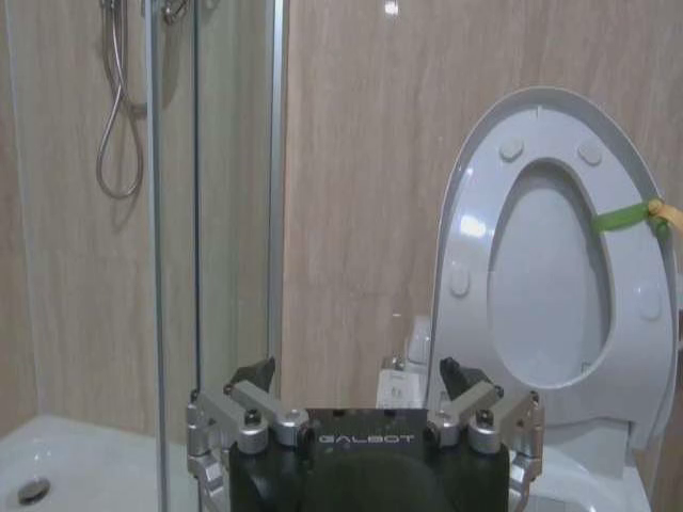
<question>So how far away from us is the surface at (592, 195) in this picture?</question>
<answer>It's roughly 58 cm from the lens.</answer>
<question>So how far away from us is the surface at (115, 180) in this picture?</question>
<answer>It's roughly 104 cm from the lens.</answer>
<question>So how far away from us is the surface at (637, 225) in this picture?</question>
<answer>It's roughly 55 cm from the lens.</answer>
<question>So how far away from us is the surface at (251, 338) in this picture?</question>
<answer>It's roughly 92 cm from the lens.</answer>
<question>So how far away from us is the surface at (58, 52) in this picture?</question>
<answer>It's roughly 102 cm from the lens.</answer>
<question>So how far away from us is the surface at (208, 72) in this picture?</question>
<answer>It's roughly 61 cm from the lens.</answer>
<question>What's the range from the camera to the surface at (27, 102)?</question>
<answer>About 106 cm.</answer>
